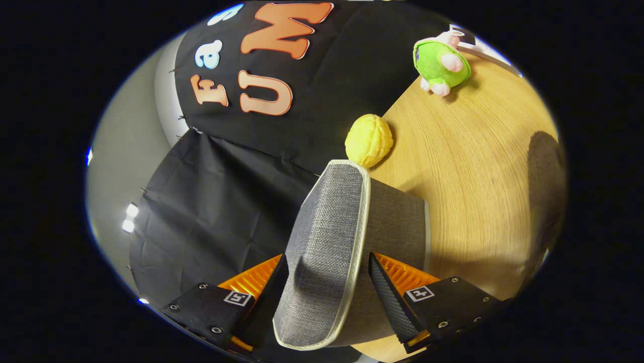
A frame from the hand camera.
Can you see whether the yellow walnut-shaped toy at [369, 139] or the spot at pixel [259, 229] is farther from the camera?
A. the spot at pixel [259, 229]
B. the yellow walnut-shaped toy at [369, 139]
A
